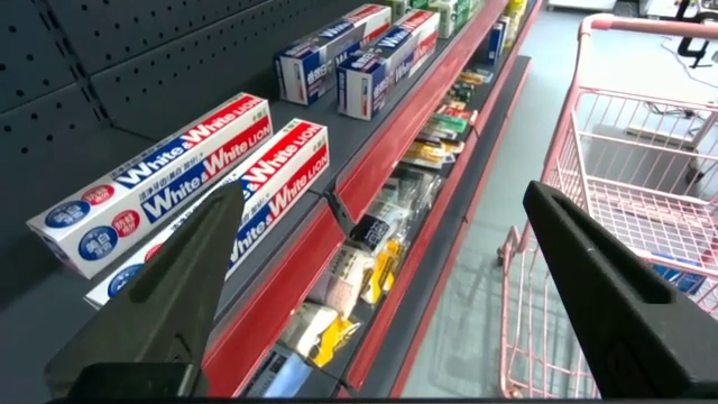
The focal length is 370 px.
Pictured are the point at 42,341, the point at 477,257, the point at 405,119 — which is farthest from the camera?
the point at 477,257

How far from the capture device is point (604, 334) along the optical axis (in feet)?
0.289

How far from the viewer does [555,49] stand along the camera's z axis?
9.040 ft

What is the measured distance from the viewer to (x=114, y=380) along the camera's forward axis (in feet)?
0.206

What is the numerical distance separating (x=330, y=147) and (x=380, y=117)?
0.081 meters

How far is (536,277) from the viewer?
137.5 cm

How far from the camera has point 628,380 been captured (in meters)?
0.079

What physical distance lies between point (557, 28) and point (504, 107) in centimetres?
176.2

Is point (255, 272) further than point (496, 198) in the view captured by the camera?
No

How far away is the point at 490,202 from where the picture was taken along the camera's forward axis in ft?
5.349

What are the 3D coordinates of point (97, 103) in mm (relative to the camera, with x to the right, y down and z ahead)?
(-302, -120, 424)

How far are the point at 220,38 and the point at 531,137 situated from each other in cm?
181.5

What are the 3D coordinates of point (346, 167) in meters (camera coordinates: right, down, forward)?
(-0.013, -0.038, 0.355)

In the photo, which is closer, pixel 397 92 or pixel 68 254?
pixel 68 254

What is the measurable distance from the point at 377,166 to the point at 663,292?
314 mm

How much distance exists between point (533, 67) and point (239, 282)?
278.4cm

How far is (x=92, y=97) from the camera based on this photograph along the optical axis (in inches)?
16.43

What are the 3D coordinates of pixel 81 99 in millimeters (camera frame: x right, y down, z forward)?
(-309, -121, 409)

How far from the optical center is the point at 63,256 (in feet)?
0.851

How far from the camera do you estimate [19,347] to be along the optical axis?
0.784 ft

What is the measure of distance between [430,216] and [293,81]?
54.8cm

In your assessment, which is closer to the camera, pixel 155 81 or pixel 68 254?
pixel 68 254

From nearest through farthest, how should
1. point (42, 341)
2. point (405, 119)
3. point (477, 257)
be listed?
point (42, 341) < point (405, 119) < point (477, 257)
